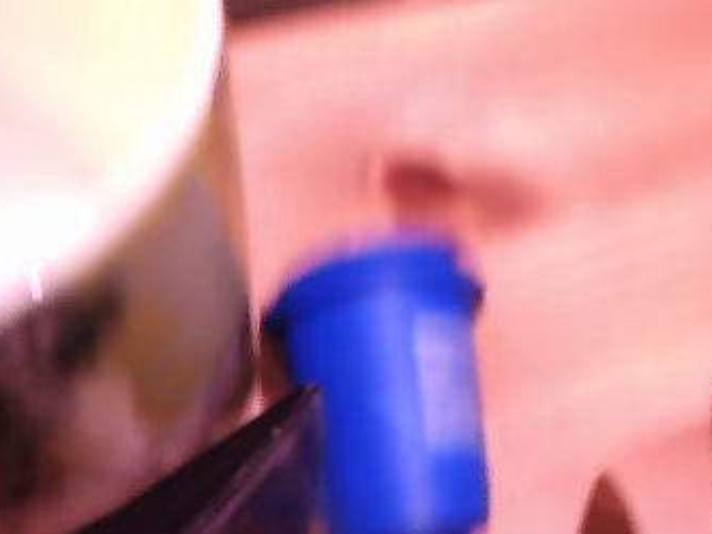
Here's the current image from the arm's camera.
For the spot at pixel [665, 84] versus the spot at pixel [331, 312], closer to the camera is the spot at pixel [331, 312].
